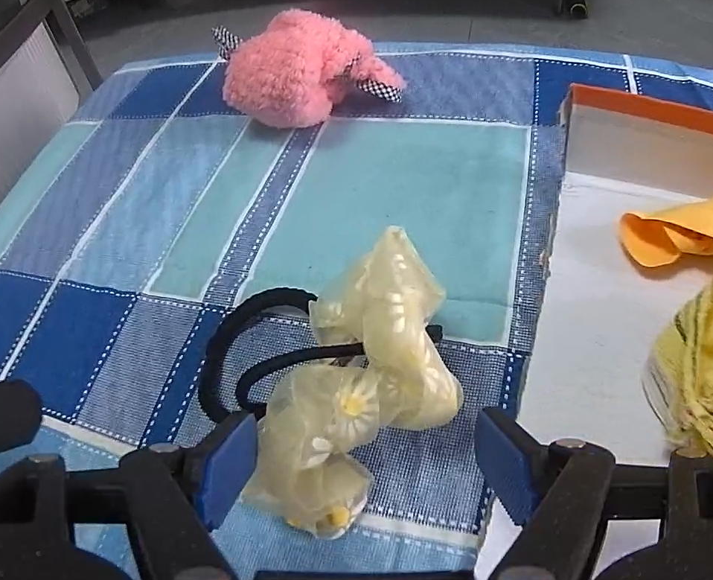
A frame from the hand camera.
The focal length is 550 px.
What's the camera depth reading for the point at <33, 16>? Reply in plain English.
Around 48.1 cm.

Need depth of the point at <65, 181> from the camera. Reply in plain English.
Maybe 32.0 cm.

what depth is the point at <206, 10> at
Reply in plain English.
134.2 cm, roughly.

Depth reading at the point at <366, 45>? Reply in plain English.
It's roughly 28.0 cm from the lens.

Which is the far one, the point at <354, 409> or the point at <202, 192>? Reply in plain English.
The more distant is the point at <202, 192>.

